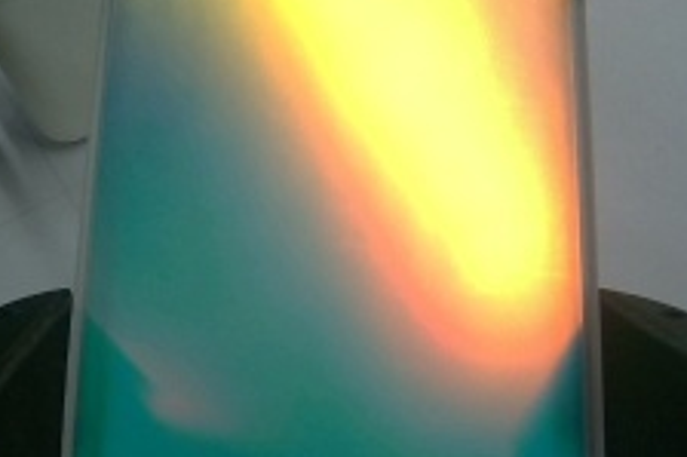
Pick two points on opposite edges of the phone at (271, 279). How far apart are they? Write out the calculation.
True span: about 6.3 cm
Edge pixels: (81, 279), (593, 279)
Apparent span = 593 - 81 = 512 px
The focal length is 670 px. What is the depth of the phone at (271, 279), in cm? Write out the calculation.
Depth = focal length * true span / apparent span = 670 * 6.3 / 512 = 8.2 cm
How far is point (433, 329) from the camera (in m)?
0.08
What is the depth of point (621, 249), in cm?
26.4
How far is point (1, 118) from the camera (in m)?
0.39
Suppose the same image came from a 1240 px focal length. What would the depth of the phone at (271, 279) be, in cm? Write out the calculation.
Depth = focal length * true span / apparent span = 1240 * 6.3 / 512 = 15.3 cm
